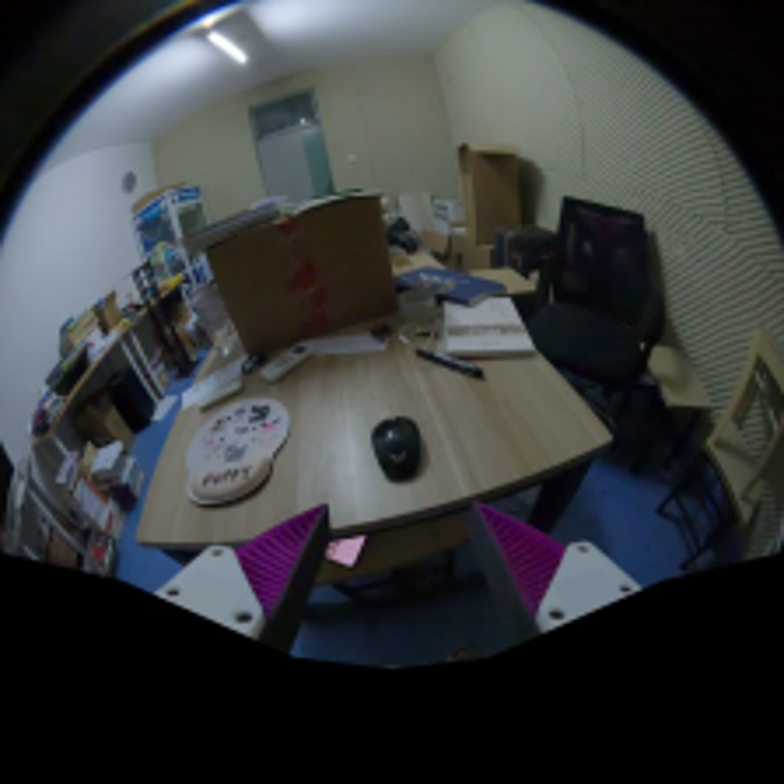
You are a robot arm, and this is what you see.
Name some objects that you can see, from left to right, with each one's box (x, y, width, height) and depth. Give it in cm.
- white mouse pad: [186, 399, 104, 105], 47.3 cm
- brown cardboard box: [206, 196, 190, 158], 65.5 cm
- white remote control: [259, 343, 53, 39], 65.9 cm
- pink paper: [326, 536, 42, 31], 58.6 cm
- black computer mouse: [371, 416, 49, 64], 39.3 cm
- blue book: [396, 266, 108, 42], 80.4 cm
- brown cardboard box: [420, 231, 32, 25], 281.6 cm
- white notebook: [444, 298, 92, 59], 61.6 cm
- brown cardboard box: [448, 234, 46, 39], 246.8 cm
- brown cardboard box: [458, 144, 64, 101], 181.5 cm
- black office chair: [528, 196, 137, 217], 116.5 cm

